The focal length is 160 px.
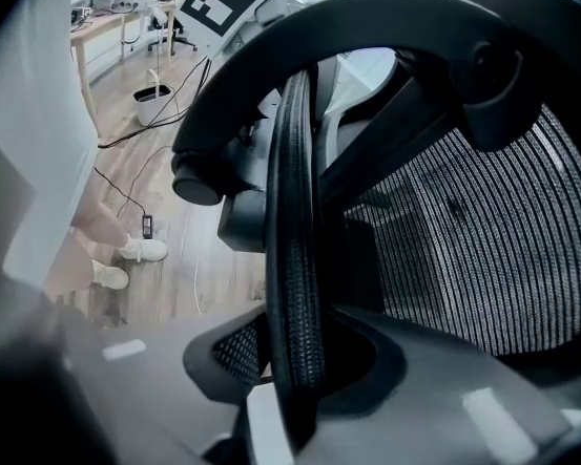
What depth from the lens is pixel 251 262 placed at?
101.2 centimetres

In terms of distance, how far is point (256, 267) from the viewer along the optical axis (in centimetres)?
102.1

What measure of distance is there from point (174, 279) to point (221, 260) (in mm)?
285

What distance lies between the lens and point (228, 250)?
0.963 m

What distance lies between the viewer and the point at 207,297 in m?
0.826

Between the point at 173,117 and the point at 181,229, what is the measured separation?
1.011m

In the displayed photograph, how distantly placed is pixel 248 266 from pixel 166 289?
49.5 cm

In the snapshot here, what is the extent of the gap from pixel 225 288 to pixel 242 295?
0.111 metres

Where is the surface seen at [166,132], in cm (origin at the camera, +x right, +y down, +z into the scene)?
(-97.5, -75.1, 92.8)

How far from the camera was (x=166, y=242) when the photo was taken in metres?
0.792

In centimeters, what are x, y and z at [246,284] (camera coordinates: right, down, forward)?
(-27.6, 32.8, 95.7)

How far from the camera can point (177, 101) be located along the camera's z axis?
102.2 cm

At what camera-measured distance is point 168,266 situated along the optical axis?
2.518ft

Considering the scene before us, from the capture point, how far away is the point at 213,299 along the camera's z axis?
839 mm

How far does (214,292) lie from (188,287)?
0.150 meters

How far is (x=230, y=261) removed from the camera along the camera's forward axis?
0.951m

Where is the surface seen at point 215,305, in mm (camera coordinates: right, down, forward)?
(-429, 423, 834)
